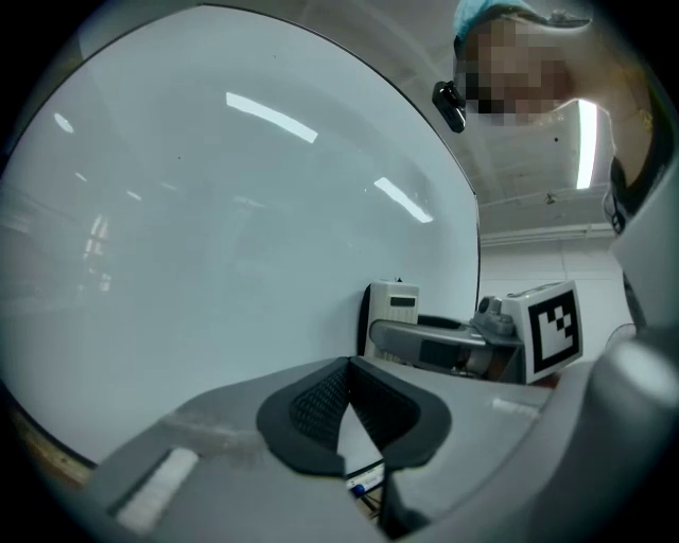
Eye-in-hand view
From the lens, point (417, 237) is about 27.6 cm away.
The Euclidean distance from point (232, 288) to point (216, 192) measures 9.3 cm.
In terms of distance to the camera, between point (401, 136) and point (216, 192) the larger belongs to point (401, 136).
